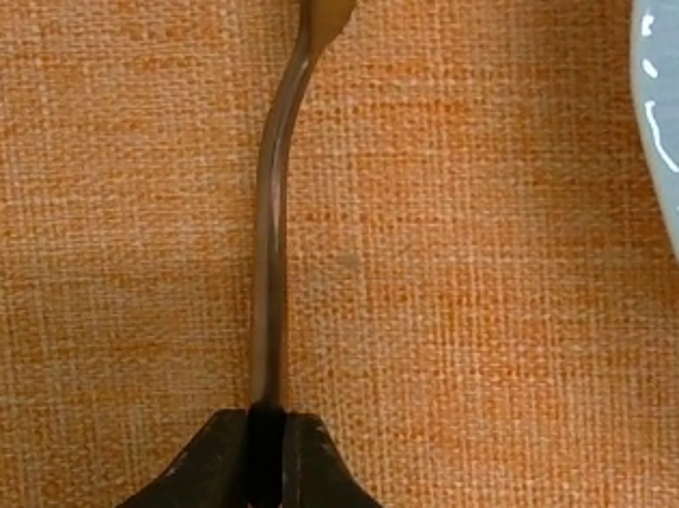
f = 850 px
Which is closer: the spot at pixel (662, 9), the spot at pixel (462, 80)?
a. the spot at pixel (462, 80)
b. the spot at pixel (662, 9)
b
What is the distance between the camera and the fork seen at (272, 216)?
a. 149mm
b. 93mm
a
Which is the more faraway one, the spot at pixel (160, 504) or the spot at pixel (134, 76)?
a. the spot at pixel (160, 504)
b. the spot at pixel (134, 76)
b
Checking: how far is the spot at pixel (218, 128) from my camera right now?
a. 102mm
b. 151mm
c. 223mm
b
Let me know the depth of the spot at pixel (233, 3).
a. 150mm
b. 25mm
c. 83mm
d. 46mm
a
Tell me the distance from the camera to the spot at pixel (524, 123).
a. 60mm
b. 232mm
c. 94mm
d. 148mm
d
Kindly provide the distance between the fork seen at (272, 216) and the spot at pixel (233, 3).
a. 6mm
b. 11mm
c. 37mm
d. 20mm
c
